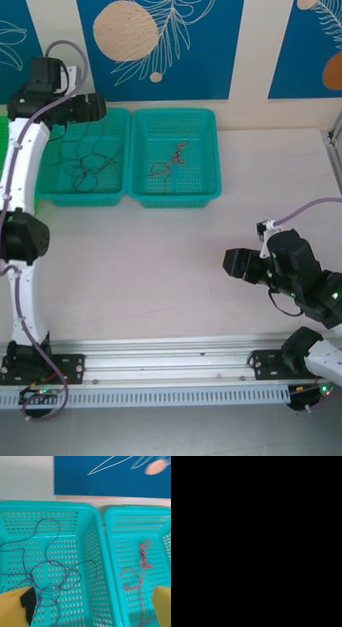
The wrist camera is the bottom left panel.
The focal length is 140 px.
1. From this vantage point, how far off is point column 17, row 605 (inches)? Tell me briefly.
Point column 17, row 605 lies at roughly 3.0 in from the camera.
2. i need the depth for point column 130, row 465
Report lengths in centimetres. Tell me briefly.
Point column 130, row 465 has a depth from the camera of 24.7 cm.
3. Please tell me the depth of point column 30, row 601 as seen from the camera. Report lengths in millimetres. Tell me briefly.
Measured from the camera, point column 30, row 601 is 90 mm away.
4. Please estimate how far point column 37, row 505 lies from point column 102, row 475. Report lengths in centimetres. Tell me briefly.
Going straight from point column 37, row 505 to point column 102, row 475 covers 14.6 cm.
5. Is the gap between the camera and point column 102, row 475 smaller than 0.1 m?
nope
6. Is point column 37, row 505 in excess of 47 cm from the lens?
nope
